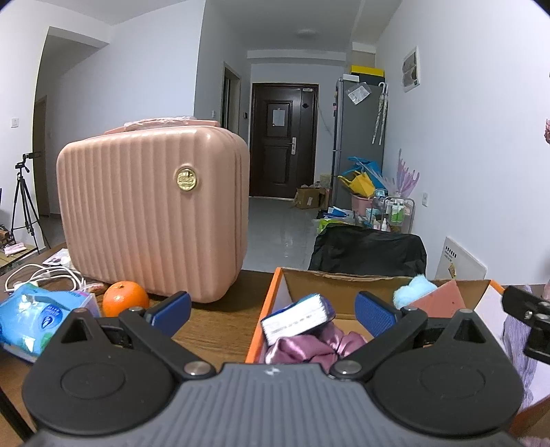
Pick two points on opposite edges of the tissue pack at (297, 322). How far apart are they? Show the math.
True size ≈ 2.5 cm
Opposite edges: (289, 304), (302, 333)
Size in pixels = √((302 - 289)² + (333 - 304)²) = 32 px
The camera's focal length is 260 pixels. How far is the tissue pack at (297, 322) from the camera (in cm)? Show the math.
Depth = focal length · true size / size in pixels = 260 · 2.5 / 32 = 20.3 cm
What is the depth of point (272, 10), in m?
2.244
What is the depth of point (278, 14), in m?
2.333
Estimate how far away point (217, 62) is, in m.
2.605
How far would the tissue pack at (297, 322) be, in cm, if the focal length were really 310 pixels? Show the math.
Depth = focal length · true size / size in pixels = 310 · 2.5 / 32 = 24.2 cm
